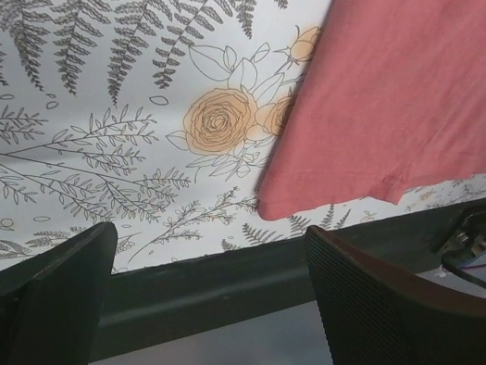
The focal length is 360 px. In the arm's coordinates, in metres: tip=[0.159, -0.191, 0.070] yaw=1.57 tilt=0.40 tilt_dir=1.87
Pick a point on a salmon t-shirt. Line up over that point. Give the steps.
Salmon t-shirt: pixel (404, 106)
Going straight down, the gripper lands at: (166, 149)
Offset right in the image ≈ 0.155 m
Offset up in the image ≈ -0.005 m, after correcting for the viewing angle (in raw pixels, the point is above the landing spot)
Image right, in the arm's axes = (cos(yaw), sin(yaw)) = (cos(1.57), sin(1.57)) = (0.001, 1.000)
Image up, in the arm's axes = (-sin(yaw), cos(yaw)) = (-1.000, 0.001)
Move = offset right * image right + offset up * image up = 0.155 * (0.001, 1.000) + (-0.005) * (-1.000, 0.001) = (0.005, 0.155) m
New position = tip + move = (0.159, -0.191) + (0.005, 0.155) = (0.164, -0.036) m
Length of the move = sqrt(0.005^2 + 0.155^2) = 0.155 m
Lined up to begin with (within 0.02 m)? 0.155 >= 0.02, so no
